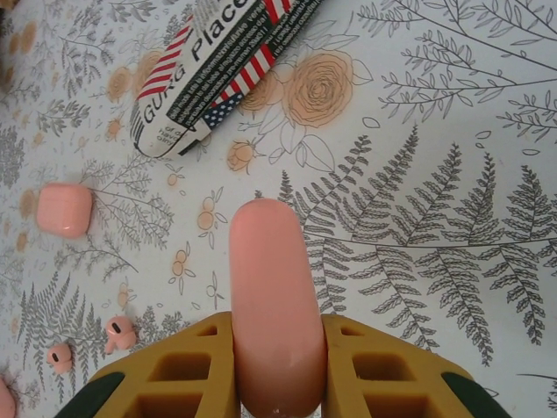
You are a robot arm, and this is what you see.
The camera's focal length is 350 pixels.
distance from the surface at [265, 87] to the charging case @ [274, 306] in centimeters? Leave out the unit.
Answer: 14.9
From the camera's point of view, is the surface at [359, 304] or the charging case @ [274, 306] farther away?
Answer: surface at [359, 304]
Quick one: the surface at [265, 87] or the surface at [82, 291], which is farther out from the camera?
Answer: surface at [82, 291]
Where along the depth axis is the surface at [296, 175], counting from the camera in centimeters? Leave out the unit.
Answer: 17.8
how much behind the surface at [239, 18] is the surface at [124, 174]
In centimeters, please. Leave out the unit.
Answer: 9.7
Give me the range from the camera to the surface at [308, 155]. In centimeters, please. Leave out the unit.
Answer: 17.5
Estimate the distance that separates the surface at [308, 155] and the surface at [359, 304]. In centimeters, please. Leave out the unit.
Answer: 7.5
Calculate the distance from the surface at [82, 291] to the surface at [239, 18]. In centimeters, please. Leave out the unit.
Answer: 23.8
